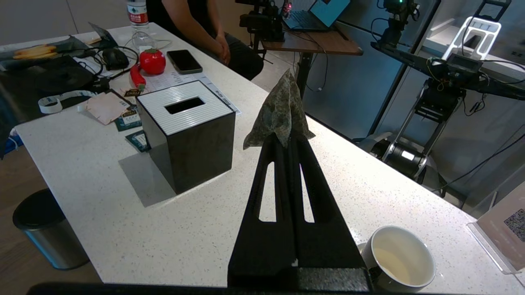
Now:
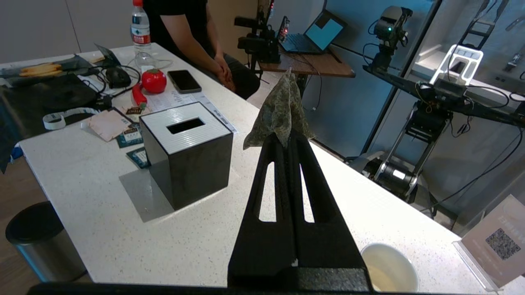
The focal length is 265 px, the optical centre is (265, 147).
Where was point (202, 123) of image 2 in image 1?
[203, 102]
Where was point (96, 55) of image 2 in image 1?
[92, 36]
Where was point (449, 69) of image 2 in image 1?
[463, 43]
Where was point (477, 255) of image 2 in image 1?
[494, 237]
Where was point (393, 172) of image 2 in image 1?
[402, 153]
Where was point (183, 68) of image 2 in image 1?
[183, 48]
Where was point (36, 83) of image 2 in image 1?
[30, 66]
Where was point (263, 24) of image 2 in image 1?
[266, 1]
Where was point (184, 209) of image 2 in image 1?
[186, 193]
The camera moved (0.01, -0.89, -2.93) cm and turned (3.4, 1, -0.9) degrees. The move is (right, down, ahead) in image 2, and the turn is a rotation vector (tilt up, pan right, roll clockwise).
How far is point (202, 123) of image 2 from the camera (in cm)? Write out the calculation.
Same point in image 1: (203, 102)
Lens distortion: small
Corrected for the turn = (203, 102) rotated by (-3.4, -1, 0.9) degrees = (199, 117)
Shift in y = 117 - 123 = -6 px, too small to triangulate
Estimated depth: about 54.6 cm
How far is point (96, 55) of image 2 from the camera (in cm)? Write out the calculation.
Same point in image 1: (92, 36)
Lens distortion: small
Corrected for the turn = (92, 36) rotated by (-3.4, -1, 0.9) degrees = (91, 50)
Shift in x = 91 - 96 = -5 px, too small to triangulate
Estimated depth: about 103.0 cm
